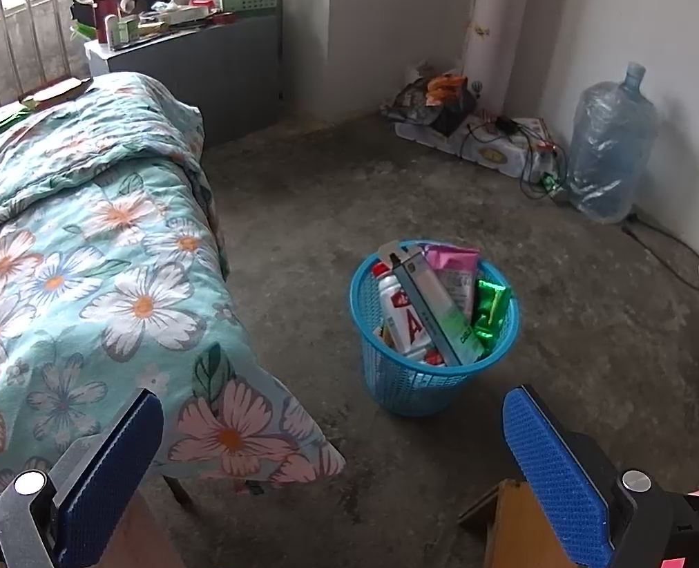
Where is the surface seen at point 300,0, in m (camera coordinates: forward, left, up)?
(1.197, 0.159, 0.956)

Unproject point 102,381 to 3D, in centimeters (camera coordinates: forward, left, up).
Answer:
(19.1, 12.9, -5.2)

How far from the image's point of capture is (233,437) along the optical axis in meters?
0.219

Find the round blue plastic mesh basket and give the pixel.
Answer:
(427,376)

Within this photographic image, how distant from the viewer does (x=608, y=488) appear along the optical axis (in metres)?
0.067

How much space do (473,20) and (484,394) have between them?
1167 millimetres

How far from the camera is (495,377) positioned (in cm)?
77.5

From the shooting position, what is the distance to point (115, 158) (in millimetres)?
321

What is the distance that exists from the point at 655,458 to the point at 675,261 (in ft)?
2.347

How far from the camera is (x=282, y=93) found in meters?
1.499

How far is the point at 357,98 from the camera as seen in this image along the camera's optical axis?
56.83 inches

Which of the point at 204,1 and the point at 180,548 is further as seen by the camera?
the point at 204,1

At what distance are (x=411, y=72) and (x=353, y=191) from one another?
65.3 centimetres

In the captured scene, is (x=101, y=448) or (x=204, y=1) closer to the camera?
(x=101, y=448)

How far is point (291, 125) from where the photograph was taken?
141.0 cm

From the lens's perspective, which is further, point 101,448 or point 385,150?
point 385,150

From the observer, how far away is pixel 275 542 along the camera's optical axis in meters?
0.560

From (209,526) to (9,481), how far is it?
1.633ft
